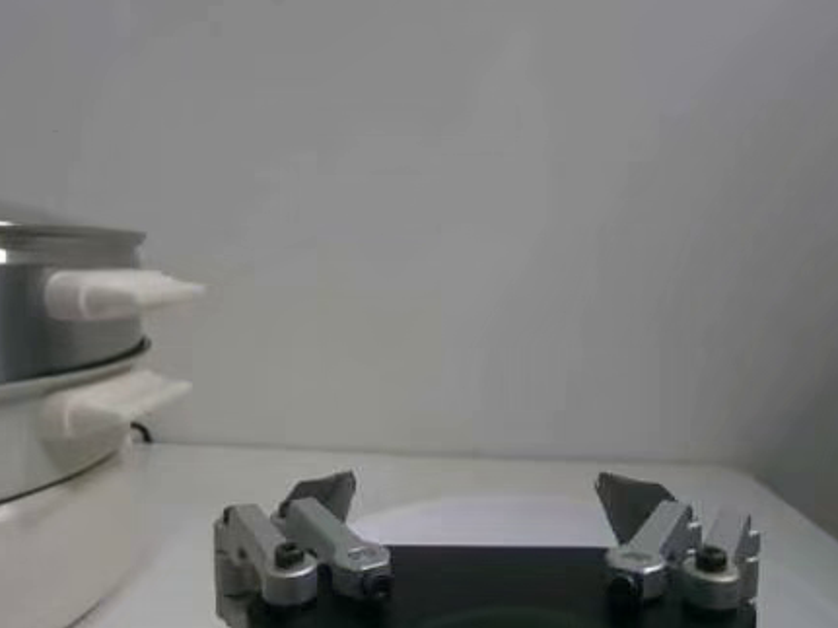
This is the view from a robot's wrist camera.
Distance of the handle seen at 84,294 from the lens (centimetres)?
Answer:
Its depth is about 29.9 centimetres.
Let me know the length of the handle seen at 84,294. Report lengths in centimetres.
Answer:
My estimate is 8.7 centimetres.
